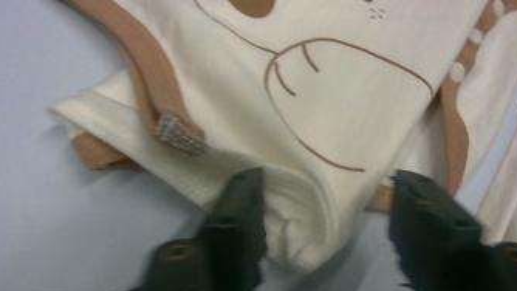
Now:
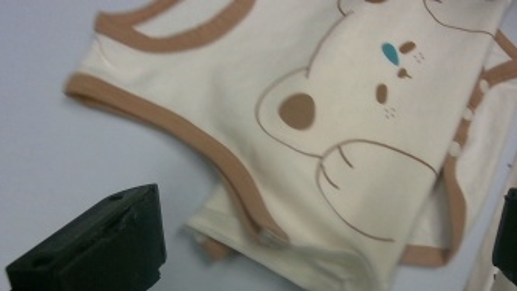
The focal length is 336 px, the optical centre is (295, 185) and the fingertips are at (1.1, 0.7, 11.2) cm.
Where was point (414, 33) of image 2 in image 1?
out of view
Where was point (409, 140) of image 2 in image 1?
[400, 47]
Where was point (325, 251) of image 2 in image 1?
[261, 166]
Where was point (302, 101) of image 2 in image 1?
out of view
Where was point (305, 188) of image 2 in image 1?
[246, 85]
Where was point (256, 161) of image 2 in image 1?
[179, 42]
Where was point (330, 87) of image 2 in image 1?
out of view
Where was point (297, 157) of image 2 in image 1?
[242, 46]
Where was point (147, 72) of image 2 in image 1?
out of view
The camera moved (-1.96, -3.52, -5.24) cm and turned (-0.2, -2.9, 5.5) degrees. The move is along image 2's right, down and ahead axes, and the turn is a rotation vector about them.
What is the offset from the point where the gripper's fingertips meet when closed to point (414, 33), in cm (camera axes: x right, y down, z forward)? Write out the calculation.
In image 1: out of view, so can't triangulate
Depth: about 21.8 cm
Right of the camera = (x - centre x) * depth / focal length = (414 - 295) * 21.8 / 336 = 7.7 cm
Down from the camera = (y - centre y) * depth / focal length = (33 - 185) * 21.8 / 336 = -9.9 cm
Offset = (right, down, depth) - fingertips = (7.7, -9.9, 21.8) - (1.1, 0.7, 11.2) = (6.6, -10.6, 10.6) cm
Between the fingers? no
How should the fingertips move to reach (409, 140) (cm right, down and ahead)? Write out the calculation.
In image 1: (400, 47)
Lens distortion: small
With the camera's turn undone = (400, 47) rotated by (0.2, 2.9, -5.5) degrees = (405, 33)
Disparity in y = 33 - 140 = -107 px
Pixels from centre = 33 - 185 = -152 px
Depth = (focal length * move down - pixels from centre * move ahead) / disparity = (336 * (-3.52) - (-152) * (-5.24)) / (-107) = (-1182.72 - 796.48) / (-107) = -1979.2 / (-107) = 18.5 cm
Right of the camera = (x - centre x) * depth / focal length = (409 - 295) * 18.5 / 336 = 6.3 cm
Down from the camera = (y - centre y) * depth / focal length = (140 - 185) * 18.5 / 336 = -2.5 cm
Offset = (right, down, depth) - fingertips = (6.3, -2.5, 18.5) - (1.1, 0.7, 11.2) = (5.2, -3.2, 7.3) cm
Between the fingers? no
